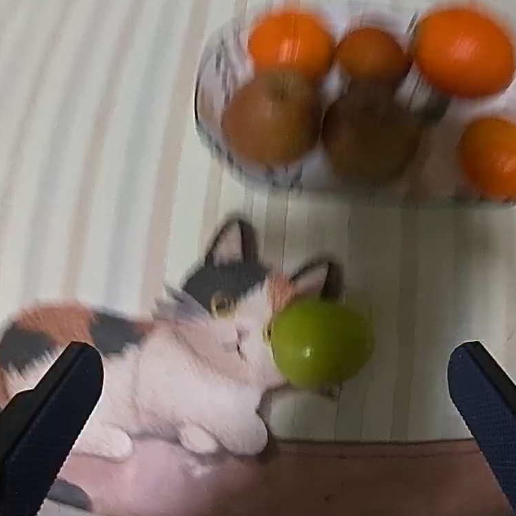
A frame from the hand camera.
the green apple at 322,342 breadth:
6.0 cm.
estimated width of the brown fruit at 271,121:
6.1 cm.
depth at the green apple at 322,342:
22.6 cm.
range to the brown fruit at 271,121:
23.8 cm.
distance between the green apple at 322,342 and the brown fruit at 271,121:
12.8 cm.
